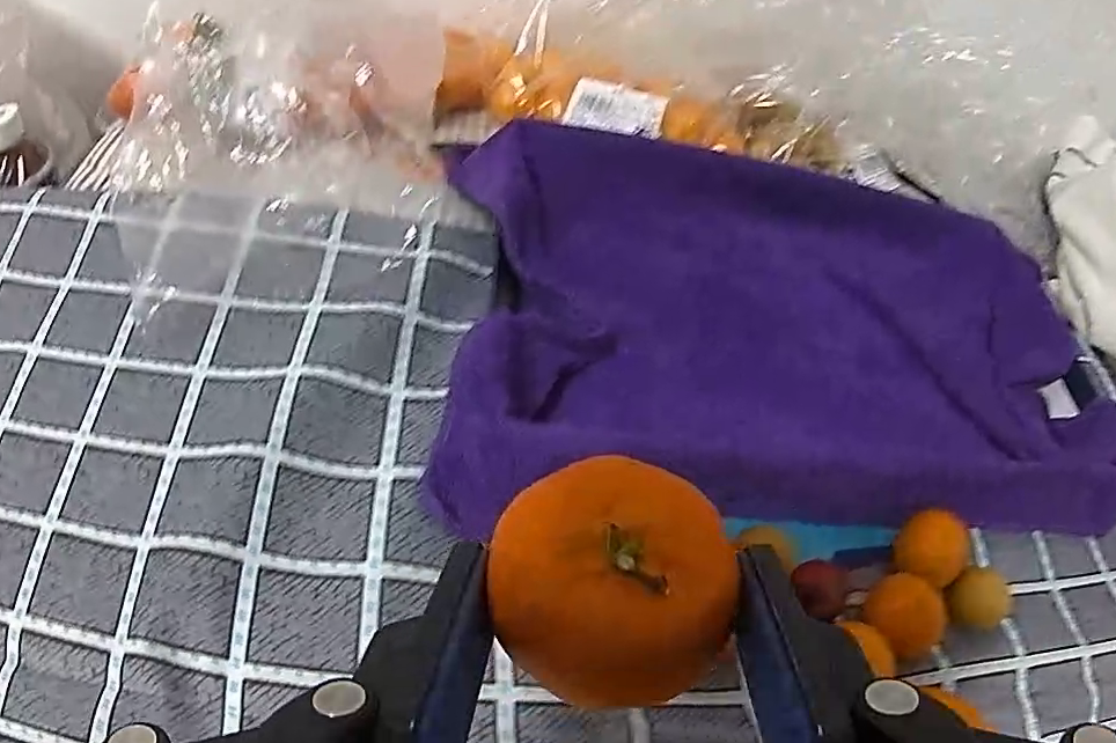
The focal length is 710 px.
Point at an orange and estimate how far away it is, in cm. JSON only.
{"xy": [614, 580], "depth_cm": 9.8}
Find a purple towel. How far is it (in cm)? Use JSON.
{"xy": [776, 331], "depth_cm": 34.2}
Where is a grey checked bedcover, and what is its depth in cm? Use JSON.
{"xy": [139, 504], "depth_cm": 20.9}
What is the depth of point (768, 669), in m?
0.09
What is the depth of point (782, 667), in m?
0.08
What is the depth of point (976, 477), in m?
0.27
